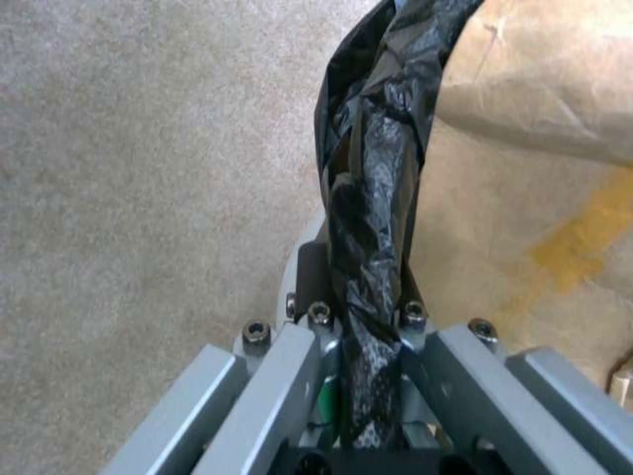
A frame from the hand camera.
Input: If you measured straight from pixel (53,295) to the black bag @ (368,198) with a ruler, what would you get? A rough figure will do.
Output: 30 centimeters
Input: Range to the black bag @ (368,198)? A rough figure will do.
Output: 10 centimeters
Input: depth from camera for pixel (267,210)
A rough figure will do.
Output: 38 centimeters
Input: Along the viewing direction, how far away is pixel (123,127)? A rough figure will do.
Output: 32 centimeters
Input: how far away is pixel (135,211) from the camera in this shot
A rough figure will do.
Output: 31 centimeters
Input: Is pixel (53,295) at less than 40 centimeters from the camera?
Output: yep
